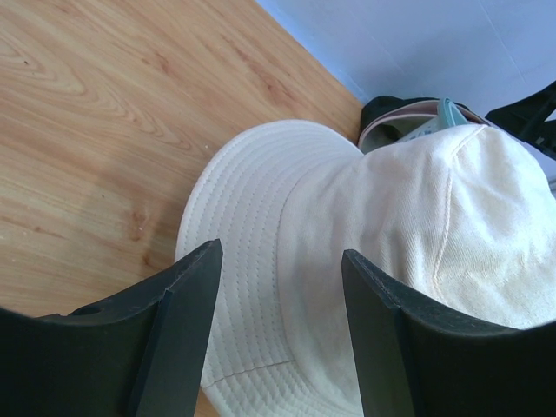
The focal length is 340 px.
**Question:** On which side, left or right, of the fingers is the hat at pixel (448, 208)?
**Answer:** right

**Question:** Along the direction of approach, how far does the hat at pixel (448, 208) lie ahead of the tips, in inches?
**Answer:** 0.4 in

